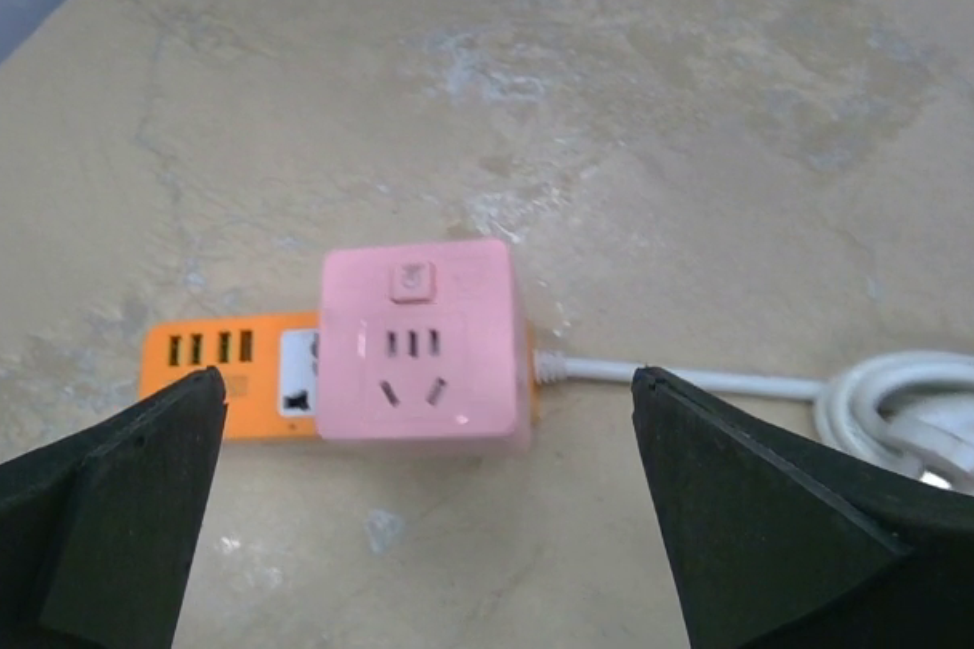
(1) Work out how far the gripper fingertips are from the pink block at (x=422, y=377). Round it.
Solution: roughly 0.05 m
